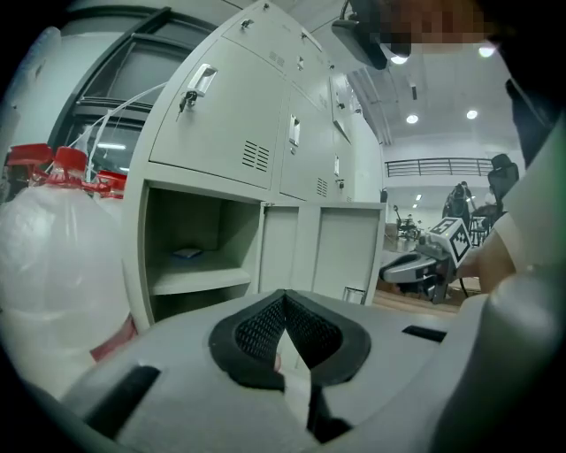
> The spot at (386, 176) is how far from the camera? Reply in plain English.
The distance from the camera to the spot at (386, 176) is 214.6in.
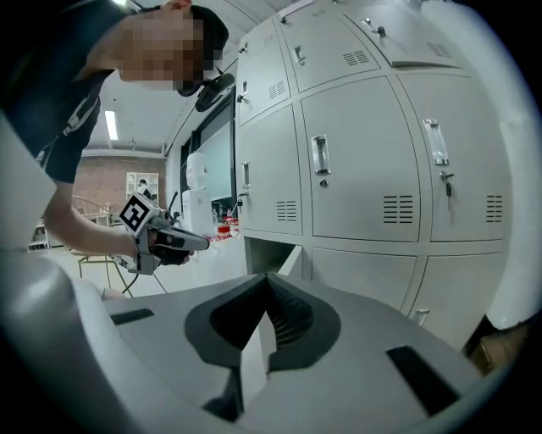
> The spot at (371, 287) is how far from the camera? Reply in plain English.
The distance from the camera to the spot at (371, 287) is 9.8in.
